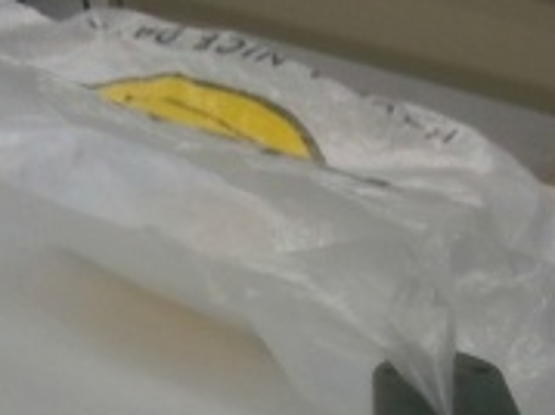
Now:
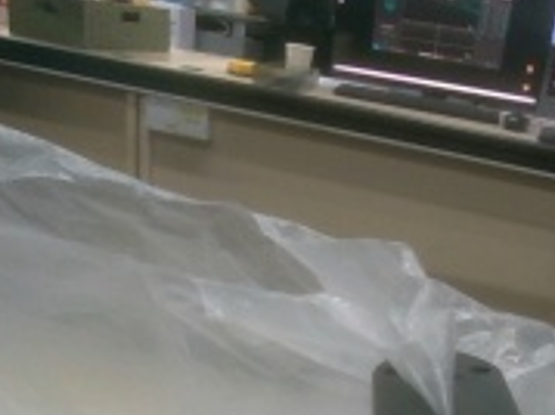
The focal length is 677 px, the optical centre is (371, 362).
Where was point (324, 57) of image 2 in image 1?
out of view
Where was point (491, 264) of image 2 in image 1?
[512, 52]
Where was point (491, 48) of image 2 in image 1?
out of view
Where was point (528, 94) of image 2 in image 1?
out of view
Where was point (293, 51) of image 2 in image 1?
out of view
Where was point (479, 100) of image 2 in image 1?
out of view
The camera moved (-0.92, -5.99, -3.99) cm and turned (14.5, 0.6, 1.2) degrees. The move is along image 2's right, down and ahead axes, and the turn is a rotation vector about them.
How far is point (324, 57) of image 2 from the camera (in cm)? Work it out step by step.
Same point in image 1: out of view, so can't triangulate
Depth ≈ 197.7 cm
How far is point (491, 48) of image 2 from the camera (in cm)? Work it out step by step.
Same point in image 1: out of view, so can't triangulate
Depth ≈ 183.7 cm
